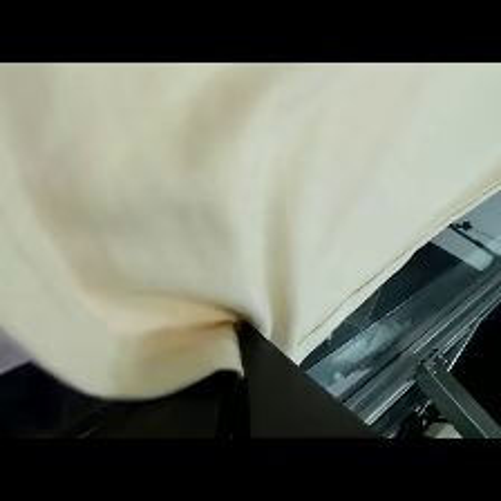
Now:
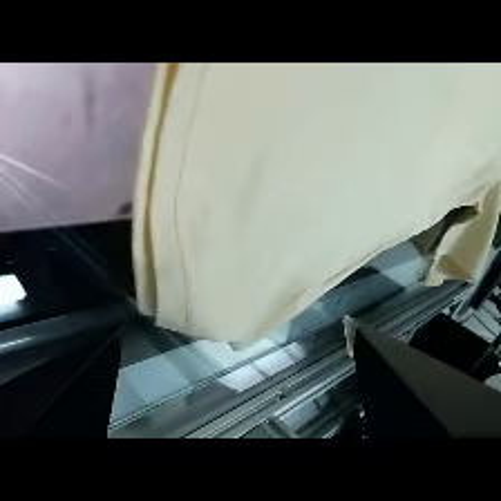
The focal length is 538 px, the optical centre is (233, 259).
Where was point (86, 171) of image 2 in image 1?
out of view
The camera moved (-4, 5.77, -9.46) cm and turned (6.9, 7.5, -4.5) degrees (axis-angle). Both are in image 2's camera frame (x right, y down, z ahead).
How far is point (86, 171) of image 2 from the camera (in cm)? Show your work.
Same point in image 1: out of view, so can't triangulate
Depth ≈ 18.8 cm
